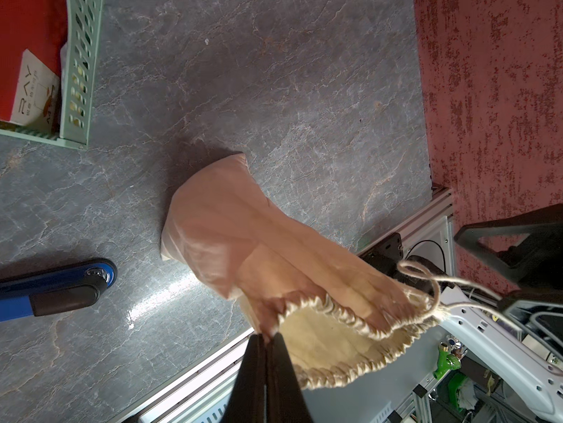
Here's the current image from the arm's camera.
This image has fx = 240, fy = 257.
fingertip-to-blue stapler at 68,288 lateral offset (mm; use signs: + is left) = +220
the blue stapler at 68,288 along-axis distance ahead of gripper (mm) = 136
